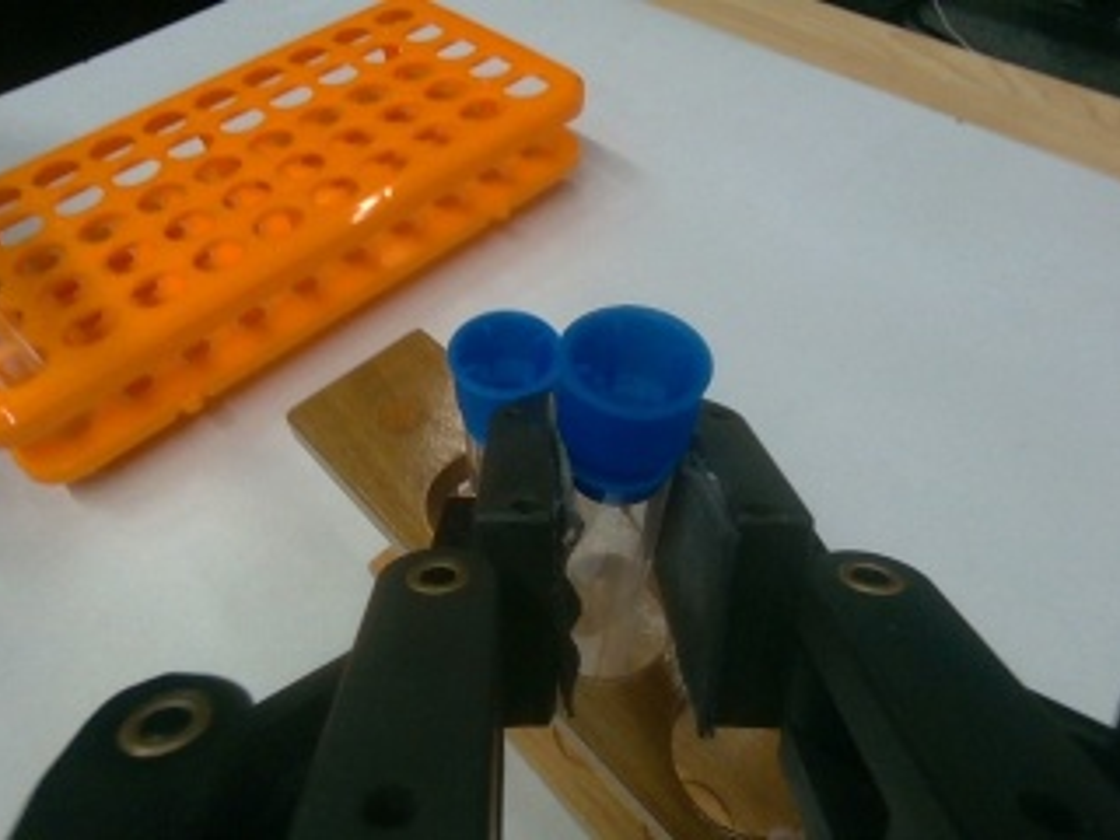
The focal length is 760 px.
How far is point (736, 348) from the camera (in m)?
0.27
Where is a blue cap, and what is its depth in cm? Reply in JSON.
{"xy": [635, 358], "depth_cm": 7.4}
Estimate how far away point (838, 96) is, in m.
0.36
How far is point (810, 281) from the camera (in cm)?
28.6
